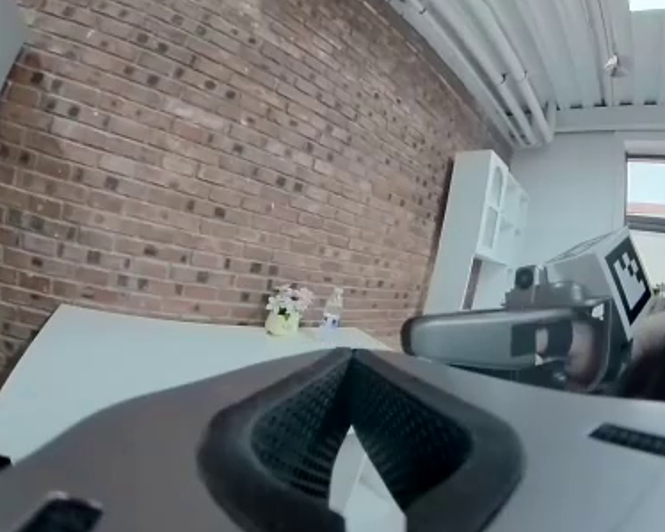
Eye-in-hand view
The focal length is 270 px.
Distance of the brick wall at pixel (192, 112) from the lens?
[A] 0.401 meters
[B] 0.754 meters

[B]

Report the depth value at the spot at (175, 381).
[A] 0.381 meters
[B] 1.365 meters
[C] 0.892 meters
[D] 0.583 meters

[D]

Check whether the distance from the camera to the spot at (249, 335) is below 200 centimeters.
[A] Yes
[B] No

[A]

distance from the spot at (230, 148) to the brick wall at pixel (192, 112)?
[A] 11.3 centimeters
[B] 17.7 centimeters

[B]

